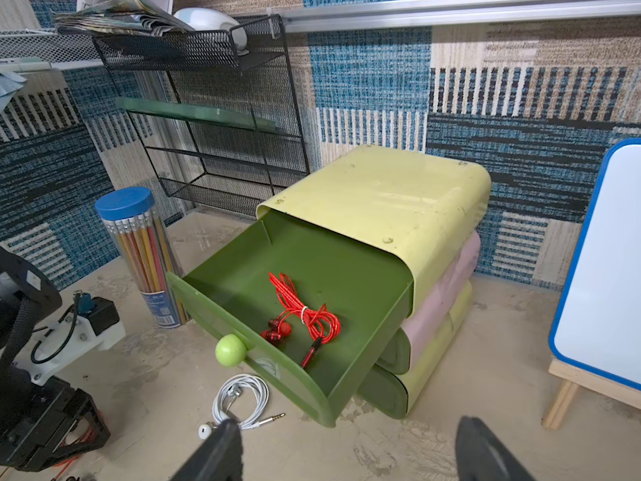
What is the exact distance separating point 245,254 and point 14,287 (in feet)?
0.607

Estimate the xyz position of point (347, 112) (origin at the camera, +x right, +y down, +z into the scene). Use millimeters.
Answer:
(53, -219, 608)

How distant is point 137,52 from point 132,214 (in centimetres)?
30.9

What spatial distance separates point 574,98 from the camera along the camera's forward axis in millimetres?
419

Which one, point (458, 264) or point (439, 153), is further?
point (439, 153)

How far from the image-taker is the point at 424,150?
22.16 inches

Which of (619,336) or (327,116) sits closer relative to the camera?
(619,336)

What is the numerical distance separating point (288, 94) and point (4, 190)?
53.9 cm

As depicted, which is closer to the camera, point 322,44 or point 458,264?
point 458,264

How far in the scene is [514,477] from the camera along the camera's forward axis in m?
0.065

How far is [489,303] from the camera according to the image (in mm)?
509

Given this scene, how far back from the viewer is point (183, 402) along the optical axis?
44.4cm

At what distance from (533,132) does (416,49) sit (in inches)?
8.31

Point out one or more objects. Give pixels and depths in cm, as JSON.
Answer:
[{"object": "dark green plastic drawer", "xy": [293, 385], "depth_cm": 23.2}, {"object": "rounded yellow-green cabinet", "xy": [395, 191], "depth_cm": 34.3}]

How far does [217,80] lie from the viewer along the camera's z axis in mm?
715

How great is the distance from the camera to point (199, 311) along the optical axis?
1.023 ft

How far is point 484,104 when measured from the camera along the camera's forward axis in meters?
0.481

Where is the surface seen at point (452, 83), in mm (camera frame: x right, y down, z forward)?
(205, -224, 492)
